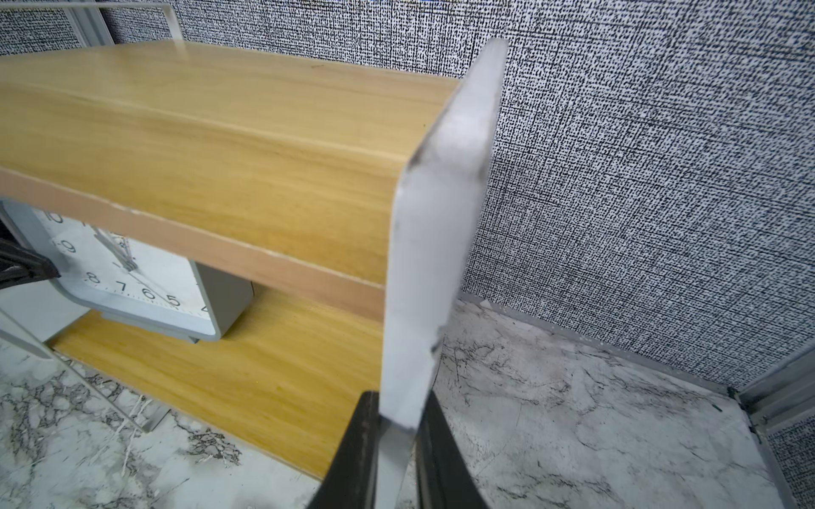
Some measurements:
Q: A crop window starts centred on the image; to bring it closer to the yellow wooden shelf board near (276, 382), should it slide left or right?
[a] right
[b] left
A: [b] left
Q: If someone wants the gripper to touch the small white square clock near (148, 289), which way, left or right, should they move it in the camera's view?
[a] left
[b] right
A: [a] left
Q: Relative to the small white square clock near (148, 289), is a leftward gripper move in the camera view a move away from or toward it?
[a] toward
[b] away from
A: [a] toward
